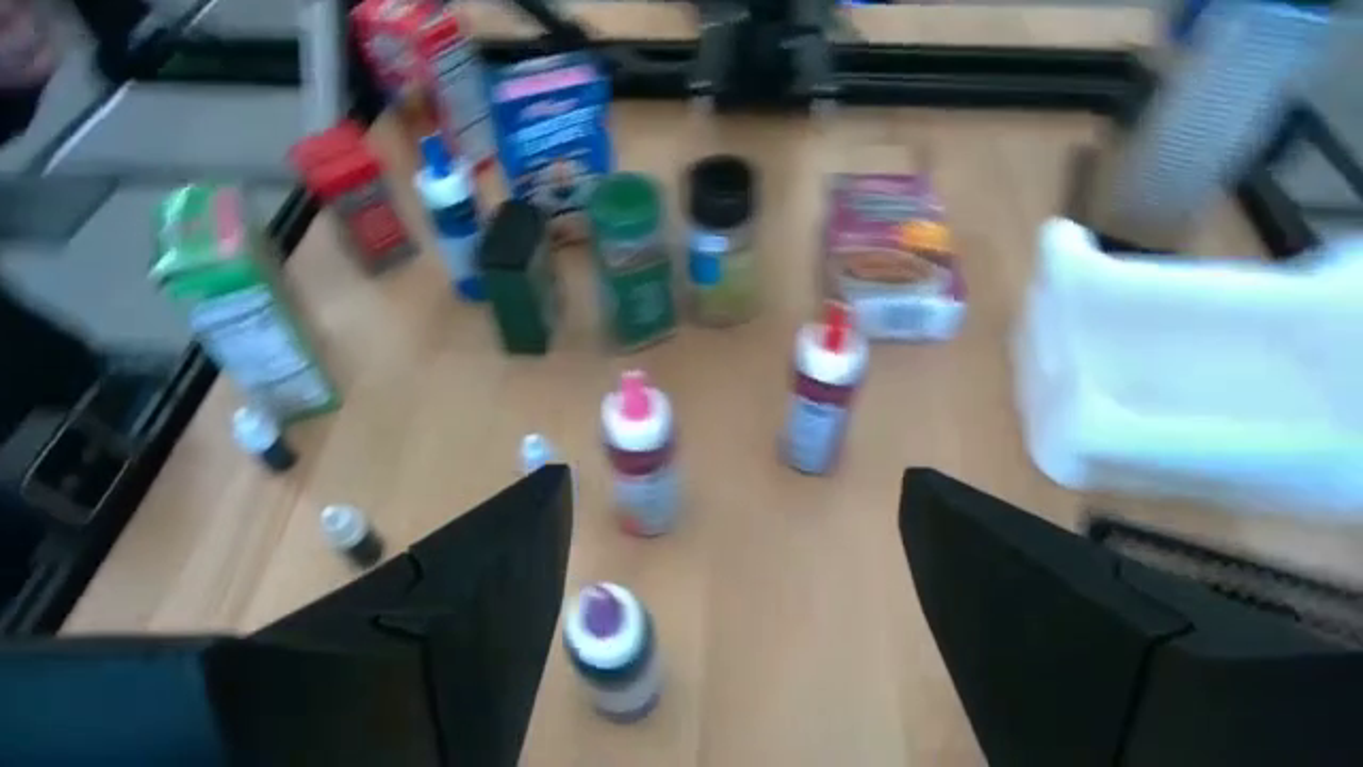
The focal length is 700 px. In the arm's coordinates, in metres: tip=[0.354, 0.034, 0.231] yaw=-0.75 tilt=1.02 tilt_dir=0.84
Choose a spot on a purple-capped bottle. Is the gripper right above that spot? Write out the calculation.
Purple-capped bottle: at (608, 625)
Where the gripper would land: below the image
Offset right in the image: about -0.041 m
Offset up in the image: about 0.030 m
Image right, in the arm's axes = (cos(yaw), sin(yaw)) = (cos(-0.75), sin(-0.75)) = (0.732, -0.682)
Image up, in the arm's axes = (-sin(yaw), cos(yaw)) = (0.682, 0.732)
Move = offset right * image right + offset up * image up = -0.041 * (0.732, -0.682) + 0.030 * (0.682, 0.732) = (-0.010, 0.050) m
Target = tip + move = (0.354, 0.034) + (-0.010, 0.050) = (0.344, 0.084) m
Distance to move = sqrt((-0.010)^2 + 0.050^2) = 0.051 m
Lined up (within 0.02 m)? 0.051 >= 0.02, so no
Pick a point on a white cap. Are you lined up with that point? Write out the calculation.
White cap: at (343, 518)
Where the gripper would land: below the image
Offset right in the image: about -0.183 m
Offset up in the image: about 0.103 m
Image right, in the arm's axes = (cos(yaw), sin(yaw)) = (cos(-0.75), sin(-0.75)) = (0.732, -0.682)
Image up, in the arm's axes = (-sin(yaw), cos(yaw)) = (0.682, 0.732)
Move = offset right * image right + offset up * image up = -0.183 * (0.732, -0.682) + 0.103 * (0.682, 0.732) = (-0.064, 0.200) m
Target = tip + move = (0.354, 0.034) + (-0.064, 0.200) = (0.290, 0.234) m
Distance to move = sqrt((-0.064)^2 + 0.200^2) = 0.210 m
Lined up (within 0.02 m)? 0.210 >= 0.02, so no
